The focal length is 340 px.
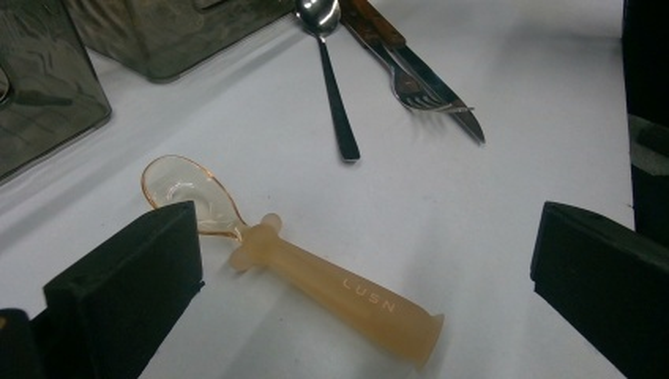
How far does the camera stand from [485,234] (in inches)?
6.35

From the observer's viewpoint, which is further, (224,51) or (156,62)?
(224,51)

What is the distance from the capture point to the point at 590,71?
0.923ft

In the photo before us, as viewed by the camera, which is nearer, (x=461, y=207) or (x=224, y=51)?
(x=461, y=207)

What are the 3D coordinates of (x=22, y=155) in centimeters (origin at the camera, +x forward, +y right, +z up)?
(14.8, -13.6, 1.4)

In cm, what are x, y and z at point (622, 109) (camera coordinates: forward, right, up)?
(24.9, 21.3, 5.8)

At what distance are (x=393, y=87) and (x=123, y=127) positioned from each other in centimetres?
16.0

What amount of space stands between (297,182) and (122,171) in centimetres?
8.2

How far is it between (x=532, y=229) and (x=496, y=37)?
210 mm

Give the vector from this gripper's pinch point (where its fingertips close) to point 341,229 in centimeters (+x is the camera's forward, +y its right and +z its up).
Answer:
(4.0, -0.7, -1.2)

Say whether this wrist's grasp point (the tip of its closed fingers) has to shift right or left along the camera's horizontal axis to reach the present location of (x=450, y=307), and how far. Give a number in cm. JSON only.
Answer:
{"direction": "right", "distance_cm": 3.6}

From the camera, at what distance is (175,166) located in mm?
164

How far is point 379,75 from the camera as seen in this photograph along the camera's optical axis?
0.777ft

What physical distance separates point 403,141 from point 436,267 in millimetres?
79

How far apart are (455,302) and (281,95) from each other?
14.9cm

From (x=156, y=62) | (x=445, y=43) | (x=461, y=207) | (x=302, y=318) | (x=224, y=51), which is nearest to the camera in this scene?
(x=302, y=318)

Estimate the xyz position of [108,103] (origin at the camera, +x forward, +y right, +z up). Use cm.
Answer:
(17.4, -11.5, 4.4)

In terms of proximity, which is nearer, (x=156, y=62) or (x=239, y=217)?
(x=239, y=217)

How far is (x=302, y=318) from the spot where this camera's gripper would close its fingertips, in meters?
0.049

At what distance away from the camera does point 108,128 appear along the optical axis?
0.174 meters

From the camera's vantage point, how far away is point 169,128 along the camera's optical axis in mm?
180

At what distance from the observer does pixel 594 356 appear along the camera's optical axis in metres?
0.131

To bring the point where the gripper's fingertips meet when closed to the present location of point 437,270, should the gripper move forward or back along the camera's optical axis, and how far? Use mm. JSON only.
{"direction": "forward", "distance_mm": 33}

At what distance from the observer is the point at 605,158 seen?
20.9cm

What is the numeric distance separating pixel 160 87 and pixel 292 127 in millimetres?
84

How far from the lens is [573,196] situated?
0.608 ft

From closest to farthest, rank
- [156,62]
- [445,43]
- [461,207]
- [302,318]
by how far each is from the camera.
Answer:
[302,318], [461,207], [156,62], [445,43]
